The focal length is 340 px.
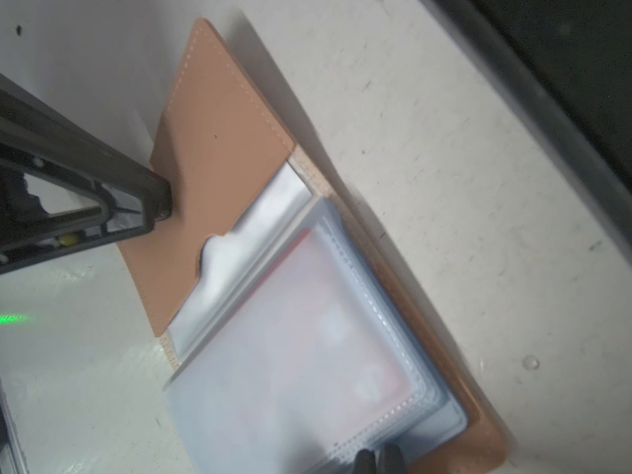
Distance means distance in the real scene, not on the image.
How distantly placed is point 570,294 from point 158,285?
5.74 inches

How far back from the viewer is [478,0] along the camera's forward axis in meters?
0.09

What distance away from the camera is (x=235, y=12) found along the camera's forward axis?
0.444 feet

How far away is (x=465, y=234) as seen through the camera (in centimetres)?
8.6

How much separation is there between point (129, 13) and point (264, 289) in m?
0.14

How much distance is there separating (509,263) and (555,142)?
2.8 cm

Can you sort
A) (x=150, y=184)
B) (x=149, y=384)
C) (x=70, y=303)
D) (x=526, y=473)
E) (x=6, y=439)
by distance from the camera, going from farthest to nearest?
(x=6, y=439), (x=70, y=303), (x=149, y=384), (x=150, y=184), (x=526, y=473)

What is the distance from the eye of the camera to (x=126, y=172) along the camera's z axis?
0.14 meters

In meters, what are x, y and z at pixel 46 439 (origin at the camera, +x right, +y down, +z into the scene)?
(-0.168, 0.120, 0.224)

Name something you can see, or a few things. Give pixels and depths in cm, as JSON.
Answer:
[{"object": "reddish card", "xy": [319, 326], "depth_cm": 9.7}]

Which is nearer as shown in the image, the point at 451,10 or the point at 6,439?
the point at 451,10

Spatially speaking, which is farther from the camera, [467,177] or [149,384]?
[149,384]

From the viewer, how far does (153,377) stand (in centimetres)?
16.2

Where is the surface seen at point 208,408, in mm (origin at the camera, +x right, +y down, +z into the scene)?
(-37, 57, 121)

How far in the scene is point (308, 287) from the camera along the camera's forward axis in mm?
100

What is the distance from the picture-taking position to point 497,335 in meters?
0.08

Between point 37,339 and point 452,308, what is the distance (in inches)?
10.33

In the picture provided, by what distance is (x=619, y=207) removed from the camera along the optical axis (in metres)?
0.07
